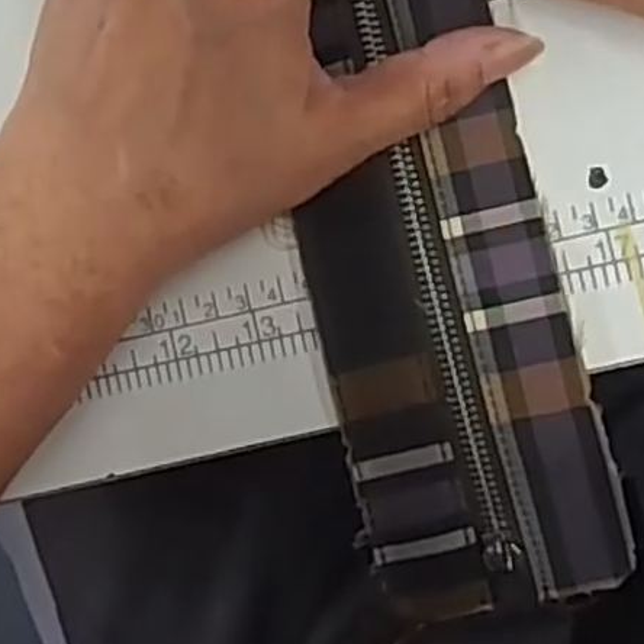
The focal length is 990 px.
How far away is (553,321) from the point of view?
0.859 ft

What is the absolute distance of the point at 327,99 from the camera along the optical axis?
0.249 m

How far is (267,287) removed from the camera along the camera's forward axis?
282mm

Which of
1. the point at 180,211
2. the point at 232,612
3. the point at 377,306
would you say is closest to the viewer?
the point at 180,211

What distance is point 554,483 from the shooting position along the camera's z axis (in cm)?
27.2

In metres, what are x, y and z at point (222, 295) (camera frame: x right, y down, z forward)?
(-0.029, -0.008, 0.285)

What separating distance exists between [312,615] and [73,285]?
0.223m

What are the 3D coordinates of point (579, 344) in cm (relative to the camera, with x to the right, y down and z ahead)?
(7.0, 0.6, 26.6)

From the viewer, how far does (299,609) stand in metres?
0.414

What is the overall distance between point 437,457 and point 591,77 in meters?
0.112

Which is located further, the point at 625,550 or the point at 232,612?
the point at 232,612

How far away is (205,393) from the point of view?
289 mm

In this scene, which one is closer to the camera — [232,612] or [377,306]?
[377,306]

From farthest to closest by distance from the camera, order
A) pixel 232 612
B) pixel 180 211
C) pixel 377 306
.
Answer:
pixel 232 612, pixel 377 306, pixel 180 211

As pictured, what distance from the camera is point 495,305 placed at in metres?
0.266

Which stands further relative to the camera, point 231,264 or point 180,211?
point 231,264

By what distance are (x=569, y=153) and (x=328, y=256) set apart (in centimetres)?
7.2

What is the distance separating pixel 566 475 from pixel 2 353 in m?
0.150

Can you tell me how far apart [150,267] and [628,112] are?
0.440 ft

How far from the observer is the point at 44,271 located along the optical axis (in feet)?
0.787

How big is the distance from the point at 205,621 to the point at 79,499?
7.2 centimetres

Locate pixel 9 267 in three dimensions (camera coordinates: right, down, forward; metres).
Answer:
(-0.075, -0.013, 0.239)

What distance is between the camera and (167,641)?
0.413 metres
